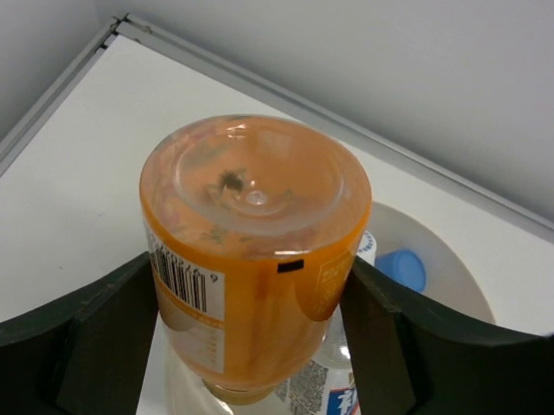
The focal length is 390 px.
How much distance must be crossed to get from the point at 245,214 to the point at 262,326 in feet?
0.099

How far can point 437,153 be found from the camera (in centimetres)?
57.7

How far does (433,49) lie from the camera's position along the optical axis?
0.448 m

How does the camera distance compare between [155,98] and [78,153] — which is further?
[155,98]

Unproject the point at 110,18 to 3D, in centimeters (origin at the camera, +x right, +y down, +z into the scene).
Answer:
(-27.5, -31.2, 63.6)

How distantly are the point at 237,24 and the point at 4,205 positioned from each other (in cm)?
37.3

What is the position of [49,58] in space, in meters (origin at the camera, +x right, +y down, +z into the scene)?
(-0.345, -0.226, 0.581)

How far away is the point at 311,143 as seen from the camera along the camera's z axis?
118 mm

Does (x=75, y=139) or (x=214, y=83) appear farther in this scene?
(x=214, y=83)

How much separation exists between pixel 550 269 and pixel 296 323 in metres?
0.563

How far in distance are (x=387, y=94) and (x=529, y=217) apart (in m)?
0.271

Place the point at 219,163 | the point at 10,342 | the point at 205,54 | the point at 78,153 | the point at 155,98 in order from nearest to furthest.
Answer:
the point at 10,342 → the point at 219,163 → the point at 78,153 → the point at 155,98 → the point at 205,54

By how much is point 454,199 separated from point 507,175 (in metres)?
0.086

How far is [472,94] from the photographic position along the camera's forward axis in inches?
18.66

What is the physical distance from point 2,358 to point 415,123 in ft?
1.843

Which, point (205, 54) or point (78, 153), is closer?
point (78, 153)

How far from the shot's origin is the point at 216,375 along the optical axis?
0.120m

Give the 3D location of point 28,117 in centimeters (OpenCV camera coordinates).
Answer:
(-33.5, -12.2, 51.5)

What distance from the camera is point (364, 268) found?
4.87 inches

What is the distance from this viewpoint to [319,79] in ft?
1.823

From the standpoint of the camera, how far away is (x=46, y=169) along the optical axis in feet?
1.509

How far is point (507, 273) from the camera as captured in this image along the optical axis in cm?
51.8

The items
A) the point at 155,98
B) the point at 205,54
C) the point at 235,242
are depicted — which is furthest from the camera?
the point at 205,54
